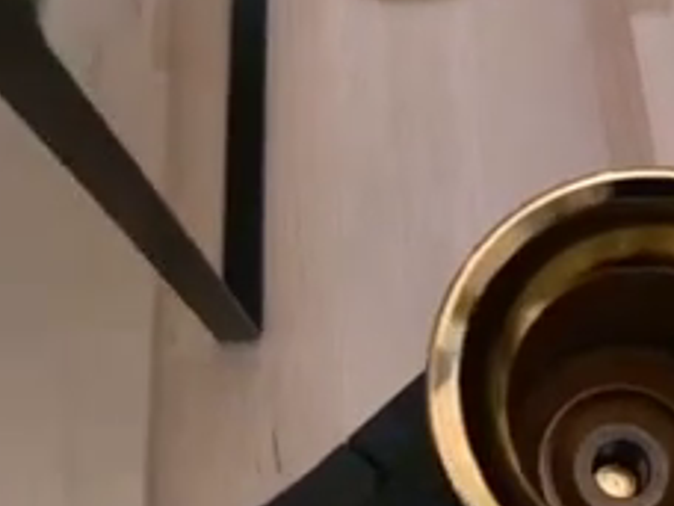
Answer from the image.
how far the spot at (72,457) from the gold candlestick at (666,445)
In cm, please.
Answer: 18.9
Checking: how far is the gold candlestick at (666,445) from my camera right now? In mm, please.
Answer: 93
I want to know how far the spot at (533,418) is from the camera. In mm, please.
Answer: 93
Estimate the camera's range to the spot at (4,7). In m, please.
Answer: 0.125
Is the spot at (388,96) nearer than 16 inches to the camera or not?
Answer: yes
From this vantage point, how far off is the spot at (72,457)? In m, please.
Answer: 0.253
